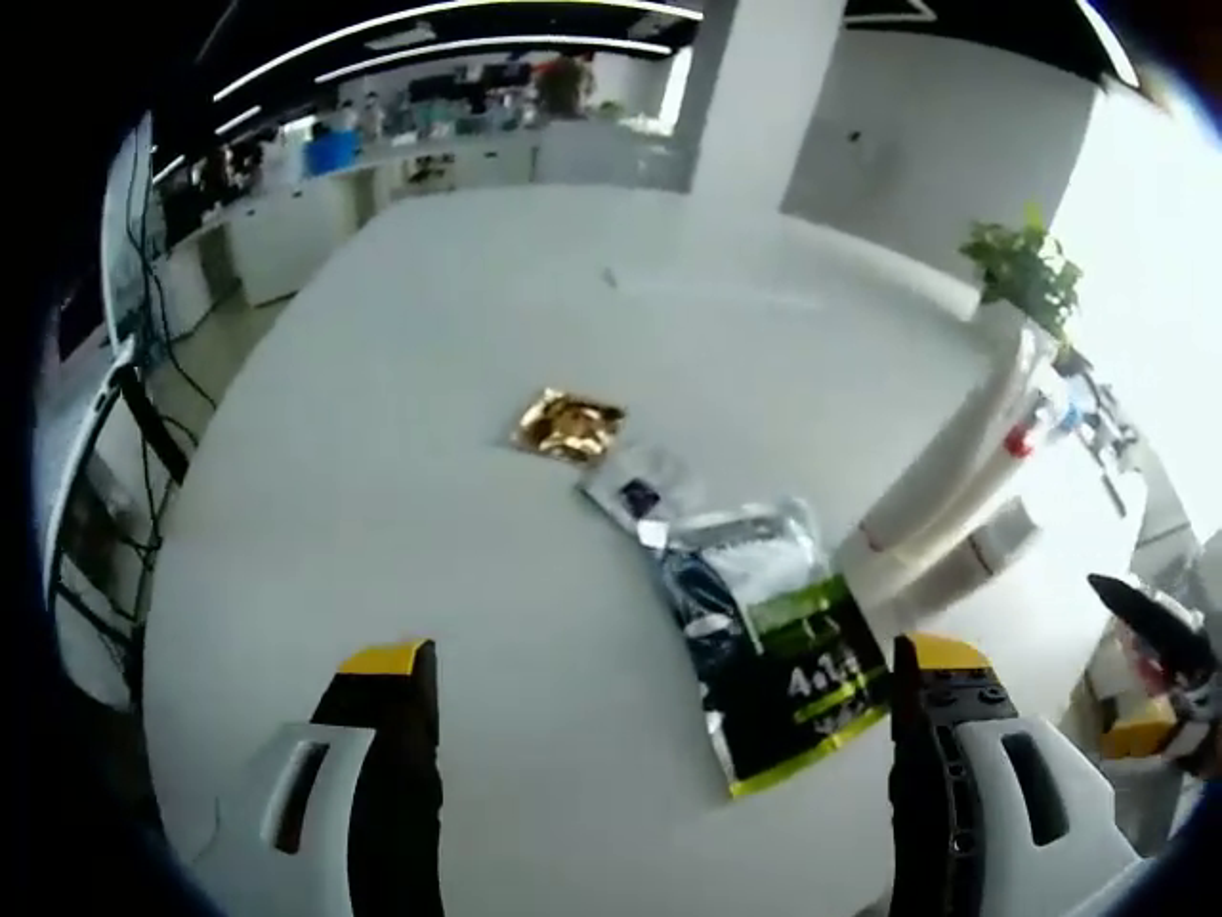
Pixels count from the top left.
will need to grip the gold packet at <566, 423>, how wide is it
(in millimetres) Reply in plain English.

The true width of the gold packet at <566, 423> is 68 millimetres.

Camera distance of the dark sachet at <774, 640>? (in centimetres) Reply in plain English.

Along the camera's viewing axis, the dark sachet at <774, 640> is 19.3 centimetres out.

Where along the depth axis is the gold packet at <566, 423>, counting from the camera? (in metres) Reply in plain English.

In camera coordinates, the gold packet at <566, 423> has a depth of 0.274 metres.

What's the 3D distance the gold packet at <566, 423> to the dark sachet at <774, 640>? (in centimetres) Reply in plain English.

A straight line from the gold packet at <566, 423> to the dark sachet at <774, 640> would be 19.1 centimetres long.

